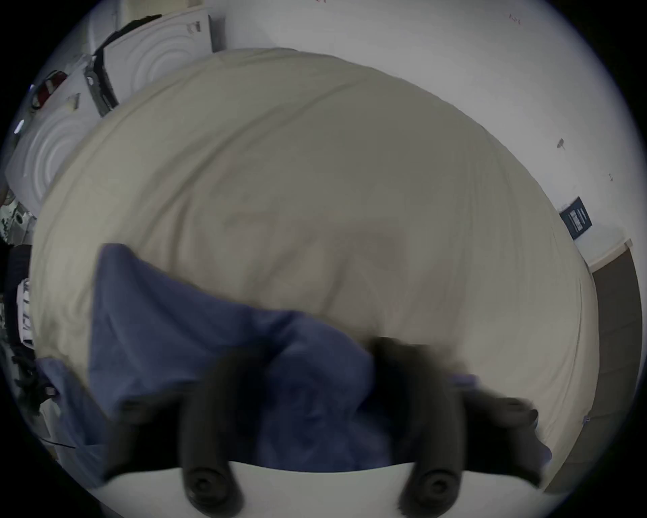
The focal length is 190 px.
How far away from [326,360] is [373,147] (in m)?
0.187

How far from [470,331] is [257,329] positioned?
0.145 metres

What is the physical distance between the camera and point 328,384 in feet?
0.272

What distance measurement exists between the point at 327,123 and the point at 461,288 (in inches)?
8.08

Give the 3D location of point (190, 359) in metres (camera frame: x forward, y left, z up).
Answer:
(0.083, 0.076, -0.058)

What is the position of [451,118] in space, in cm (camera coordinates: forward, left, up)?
(27.5, -27.5, 30.2)

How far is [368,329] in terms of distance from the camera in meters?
0.102

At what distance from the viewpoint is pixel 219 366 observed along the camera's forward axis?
69 mm

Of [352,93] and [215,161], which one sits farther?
[352,93]

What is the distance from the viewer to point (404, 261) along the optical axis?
0.396 feet

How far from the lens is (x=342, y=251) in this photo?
4.65 inches

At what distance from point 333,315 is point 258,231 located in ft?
0.227

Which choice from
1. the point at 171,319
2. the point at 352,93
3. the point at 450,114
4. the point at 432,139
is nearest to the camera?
the point at 171,319

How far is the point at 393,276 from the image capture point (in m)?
0.116

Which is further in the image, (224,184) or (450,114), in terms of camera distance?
(450,114)

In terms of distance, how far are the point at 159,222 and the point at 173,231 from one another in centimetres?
2.0

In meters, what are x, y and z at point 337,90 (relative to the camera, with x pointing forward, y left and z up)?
(0.229, -0.022, 0.270)

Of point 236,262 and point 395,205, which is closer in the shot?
point 236,262

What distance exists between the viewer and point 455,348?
0.333 ft

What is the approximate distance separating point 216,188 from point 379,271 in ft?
0.440

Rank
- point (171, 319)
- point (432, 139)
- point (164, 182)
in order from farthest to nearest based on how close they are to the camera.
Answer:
point (432, 139)
point (164, 182)
point (171, 319)

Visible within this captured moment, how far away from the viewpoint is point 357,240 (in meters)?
0.122

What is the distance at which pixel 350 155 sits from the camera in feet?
0.510
